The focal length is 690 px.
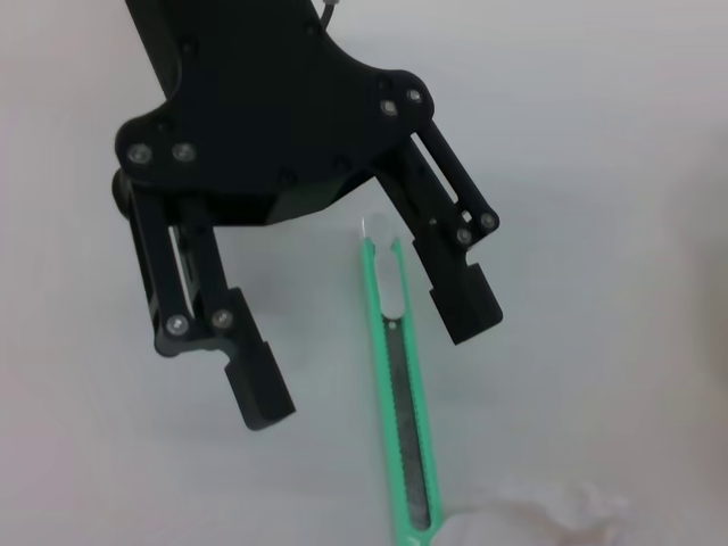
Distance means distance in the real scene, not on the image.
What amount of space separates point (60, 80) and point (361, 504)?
22.6cm

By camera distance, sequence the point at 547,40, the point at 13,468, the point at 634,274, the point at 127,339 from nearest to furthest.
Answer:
the point at 13,468, the point at 127,339, the point at 634,274, the point at 547,40

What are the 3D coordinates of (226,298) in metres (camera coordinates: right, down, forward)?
(-0.034, 0.006, 0.160)

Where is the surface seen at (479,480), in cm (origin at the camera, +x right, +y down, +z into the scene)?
(3.6, 6.8, 22.9)

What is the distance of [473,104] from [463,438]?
17.0 centimetres

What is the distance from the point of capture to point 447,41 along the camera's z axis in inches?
14.07

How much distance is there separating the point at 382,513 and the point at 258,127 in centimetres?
12.6

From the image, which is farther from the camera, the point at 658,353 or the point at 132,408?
the point at 658,353

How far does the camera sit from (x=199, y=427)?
228mm

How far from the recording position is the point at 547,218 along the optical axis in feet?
0.977

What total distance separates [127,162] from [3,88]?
18.5 centimetres

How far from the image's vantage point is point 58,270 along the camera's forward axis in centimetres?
25.4

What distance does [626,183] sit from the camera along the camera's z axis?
0.315m

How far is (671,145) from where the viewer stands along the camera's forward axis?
1.095ft

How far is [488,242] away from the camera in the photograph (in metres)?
0.286

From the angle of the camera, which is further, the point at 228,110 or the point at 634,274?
the point at 634,274

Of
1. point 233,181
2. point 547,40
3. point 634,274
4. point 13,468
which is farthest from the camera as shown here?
point 547,40

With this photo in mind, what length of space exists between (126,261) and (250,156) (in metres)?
0.114

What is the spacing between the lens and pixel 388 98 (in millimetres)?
186

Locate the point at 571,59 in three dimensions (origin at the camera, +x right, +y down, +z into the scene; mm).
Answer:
(104, -112, 361)

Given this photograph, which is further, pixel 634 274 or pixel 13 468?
pixel 634 274

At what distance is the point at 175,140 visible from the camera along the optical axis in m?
0.163
